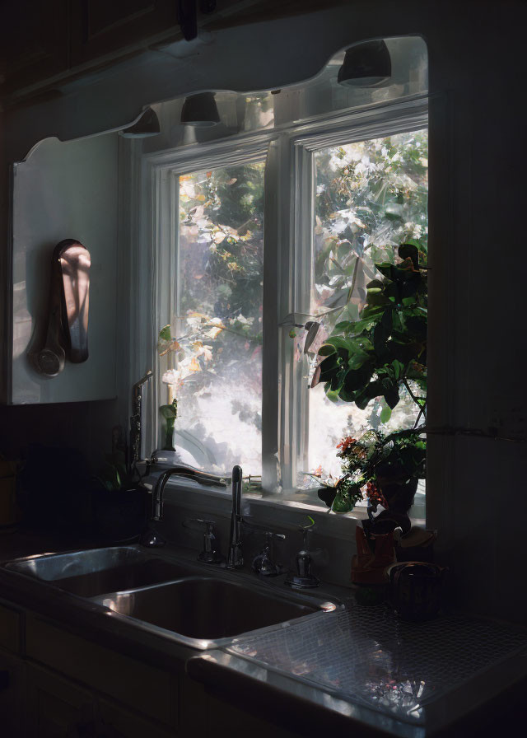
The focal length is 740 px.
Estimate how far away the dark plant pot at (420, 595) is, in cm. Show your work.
Edges: (416, 561), (416, 622)
Real span ≈ 11.1 cm
Span in pixels = 622 − 561 = 61 px
Depth = focal length × real span / span in pixels = 740 × 11.1 / 61 = 134.7 cm
